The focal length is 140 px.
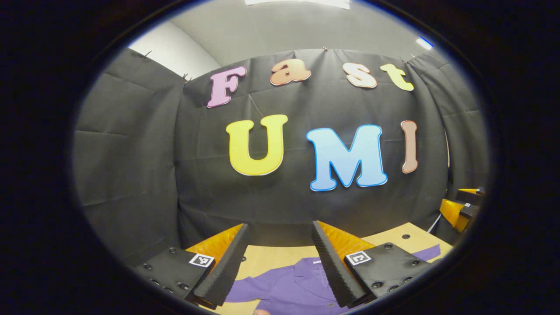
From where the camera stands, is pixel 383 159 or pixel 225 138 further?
pixel 225 138

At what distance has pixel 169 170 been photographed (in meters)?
0.814

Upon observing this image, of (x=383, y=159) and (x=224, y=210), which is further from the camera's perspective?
(x=224, y=210)

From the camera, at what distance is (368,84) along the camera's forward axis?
2.080 ft

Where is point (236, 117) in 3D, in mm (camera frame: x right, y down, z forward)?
(-265, -296, 779)

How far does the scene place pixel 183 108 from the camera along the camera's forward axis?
2.896ft

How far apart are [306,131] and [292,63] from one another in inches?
24.36

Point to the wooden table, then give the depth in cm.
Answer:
(271, 256), 55.6 cm

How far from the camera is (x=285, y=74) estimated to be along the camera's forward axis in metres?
0.765

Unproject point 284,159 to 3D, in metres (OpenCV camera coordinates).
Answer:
(0.021, -0.011, 0.701)

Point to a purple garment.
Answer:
(284, 286)

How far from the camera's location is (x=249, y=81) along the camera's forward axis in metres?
0.823

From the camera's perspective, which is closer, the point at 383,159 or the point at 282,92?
the point at 383,159

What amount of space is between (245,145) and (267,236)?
590 millimetres

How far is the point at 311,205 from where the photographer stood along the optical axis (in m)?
0.646

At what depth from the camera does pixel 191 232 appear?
0.786 m

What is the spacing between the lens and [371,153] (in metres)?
0.583

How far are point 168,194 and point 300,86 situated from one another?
1218 mm

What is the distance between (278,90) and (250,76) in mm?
303
